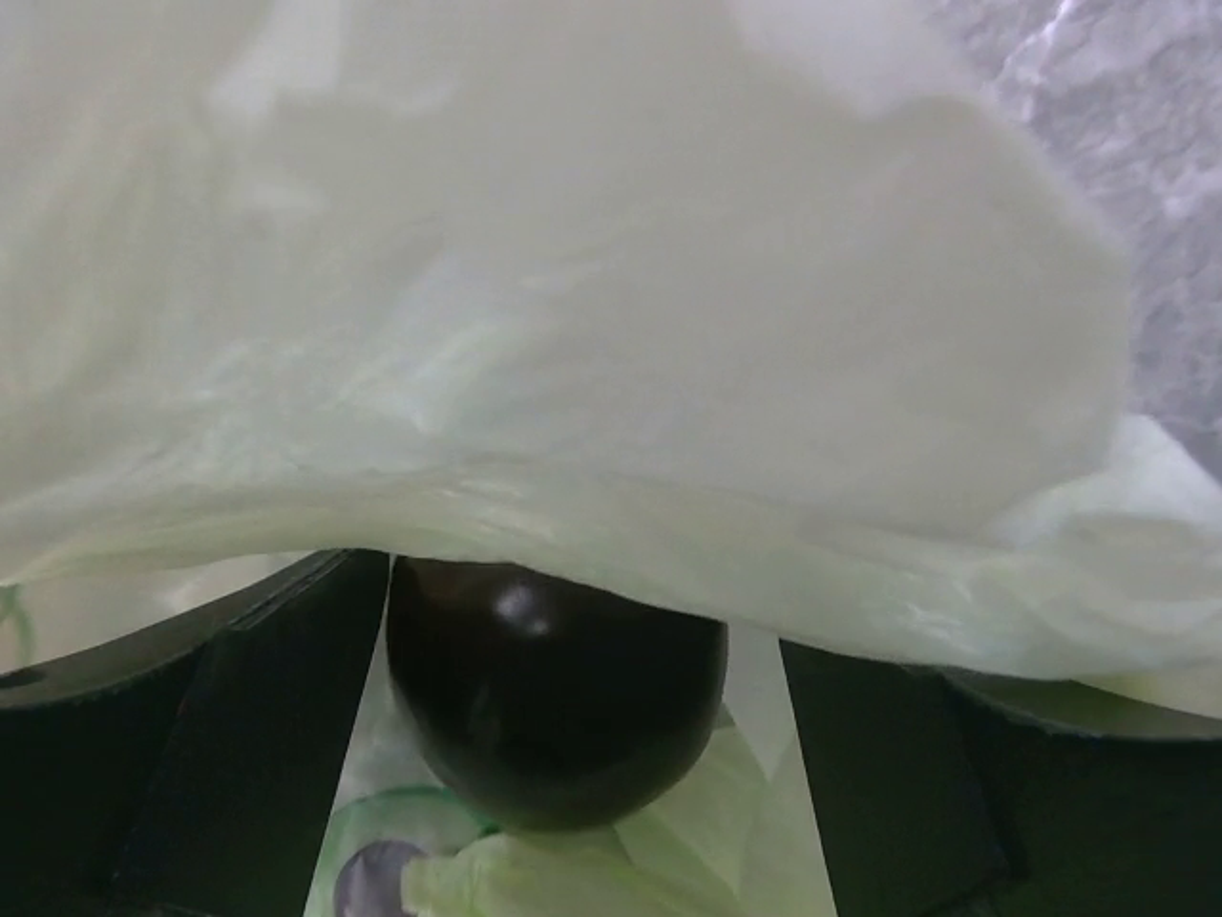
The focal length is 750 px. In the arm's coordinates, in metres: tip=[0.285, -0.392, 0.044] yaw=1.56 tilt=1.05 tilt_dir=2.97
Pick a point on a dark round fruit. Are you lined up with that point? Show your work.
Dark round fruit: at (552, 696)
Going straight down, the gripper lands at: (578, 552)
Gap right in the image ≈ -0.009 m
Gap up in the image ≈ -0.025 m
Image right, in the arm's axes = (cos(yaw), sin(yaw)) = (cos(1.56), sin(1.56)) = (0.011, 1.000)
Image up, in the arm's axes = (-sin(yaw), cos(yaw)) = (-1.000, 0.011)
Move = gap right · image right + gap up · image up = -0.009 · (0.011, 1.000) + (-0.025) · (-1.000, 0.011) = (0.025, -0.009) m
Goal = tip + move = (0.285, -0.392) + (0.025, -0.009) = (0.310, -0.401) m
Length of the move = √(0.025² + (-0.009)²) = 0.027 m
Lined up (within 0.02 m)? 0.027 ≥ 0.02, so no
